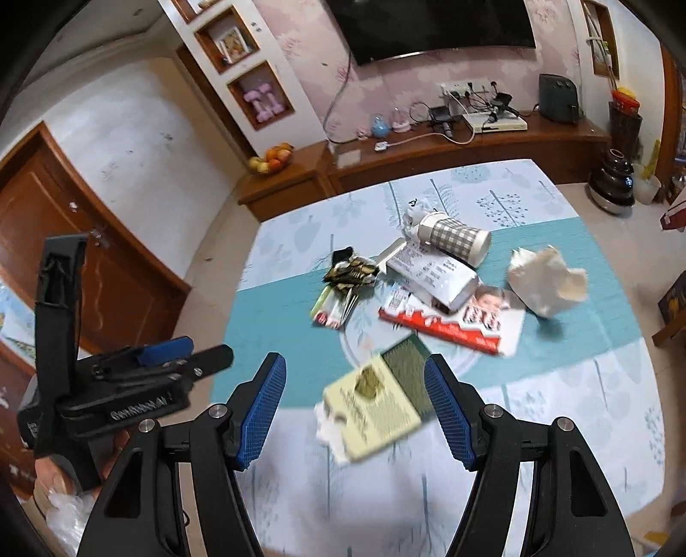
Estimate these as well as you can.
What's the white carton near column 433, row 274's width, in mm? 69
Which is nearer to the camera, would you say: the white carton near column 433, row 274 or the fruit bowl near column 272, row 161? white carton
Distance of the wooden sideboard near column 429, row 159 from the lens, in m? 1.206
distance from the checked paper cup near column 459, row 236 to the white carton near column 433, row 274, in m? 0.062
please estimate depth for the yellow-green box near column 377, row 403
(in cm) 26.8
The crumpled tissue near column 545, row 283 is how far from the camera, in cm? 23.4
